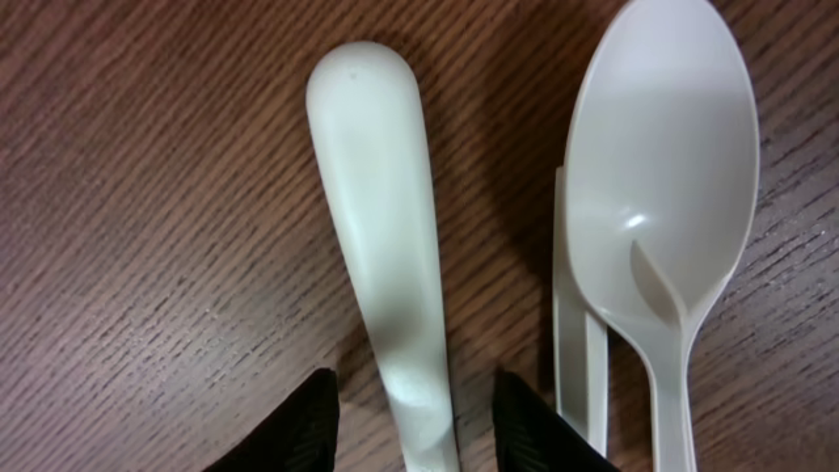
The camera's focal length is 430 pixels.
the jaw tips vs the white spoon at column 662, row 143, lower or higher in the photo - lower
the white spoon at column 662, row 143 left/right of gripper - right
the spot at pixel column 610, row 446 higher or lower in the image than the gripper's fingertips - lower
